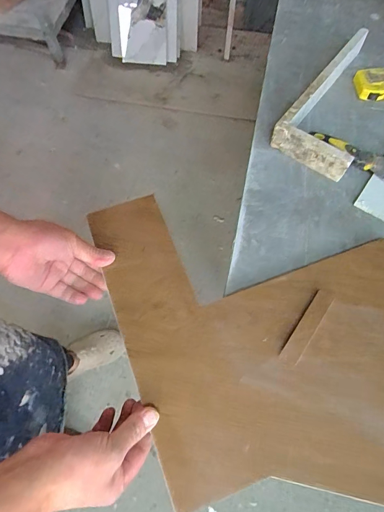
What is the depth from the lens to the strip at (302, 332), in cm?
41.1
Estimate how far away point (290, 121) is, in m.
0.536
